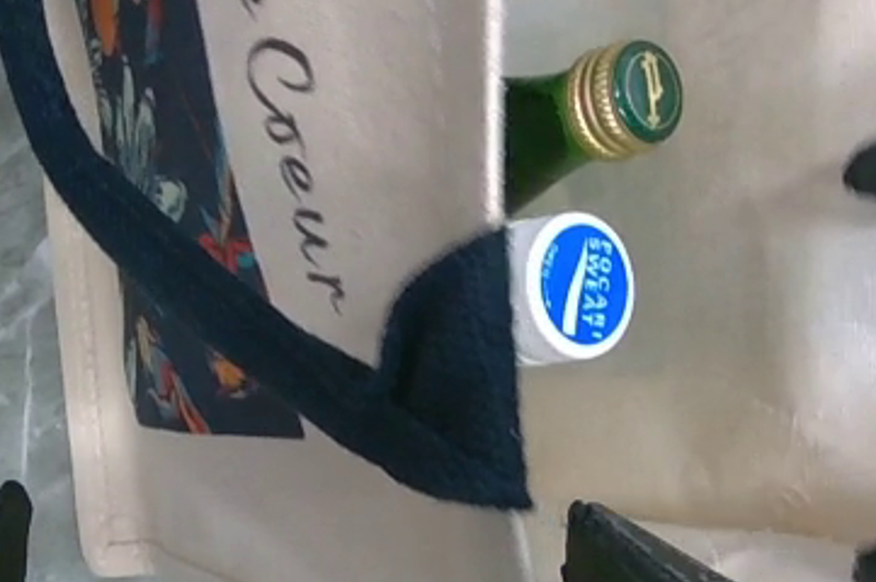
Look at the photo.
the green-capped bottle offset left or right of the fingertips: Right by 69 millimetres
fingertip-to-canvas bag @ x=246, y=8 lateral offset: Left by 11 millimetres
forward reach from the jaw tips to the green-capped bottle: 121 millimetres
